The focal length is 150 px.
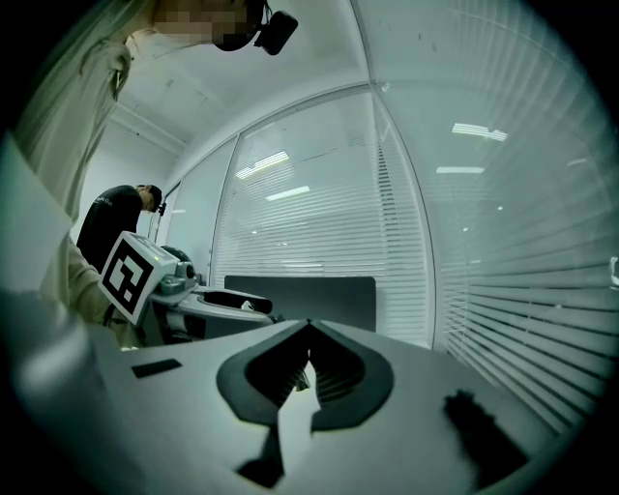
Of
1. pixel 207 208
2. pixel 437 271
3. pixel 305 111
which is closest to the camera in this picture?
pixel 437 271

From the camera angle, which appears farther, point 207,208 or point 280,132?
point 207,208

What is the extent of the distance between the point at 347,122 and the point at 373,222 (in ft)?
2.182

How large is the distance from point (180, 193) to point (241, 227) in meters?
1.368

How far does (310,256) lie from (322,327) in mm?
552

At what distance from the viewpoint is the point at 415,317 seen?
0.461 m

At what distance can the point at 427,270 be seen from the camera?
0.467 meters

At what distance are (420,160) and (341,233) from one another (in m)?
0.514

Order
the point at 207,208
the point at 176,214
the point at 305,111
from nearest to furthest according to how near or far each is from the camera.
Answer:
the point at 305,111 < the point at 207,208 < the point at 176,214

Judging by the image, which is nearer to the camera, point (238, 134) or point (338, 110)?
point (338, 110)

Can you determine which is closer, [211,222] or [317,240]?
[317,240]

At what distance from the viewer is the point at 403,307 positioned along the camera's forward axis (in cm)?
48.5

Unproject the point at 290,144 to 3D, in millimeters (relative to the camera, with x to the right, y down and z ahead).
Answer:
(-127, -647, 818)

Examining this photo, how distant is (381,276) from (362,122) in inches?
33.78

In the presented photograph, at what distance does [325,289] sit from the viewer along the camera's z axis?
0.556 m

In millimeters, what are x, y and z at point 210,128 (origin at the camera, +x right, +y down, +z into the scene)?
(-1388, -1635, 1453)

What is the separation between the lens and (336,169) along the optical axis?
26.64 inches

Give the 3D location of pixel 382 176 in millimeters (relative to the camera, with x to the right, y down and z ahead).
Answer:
(330, -319, 594)

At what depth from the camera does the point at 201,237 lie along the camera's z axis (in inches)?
37.98

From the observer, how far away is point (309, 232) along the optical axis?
2.187ft

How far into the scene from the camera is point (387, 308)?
1.664 feet

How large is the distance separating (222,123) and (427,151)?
2.111m

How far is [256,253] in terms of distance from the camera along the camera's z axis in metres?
0.749
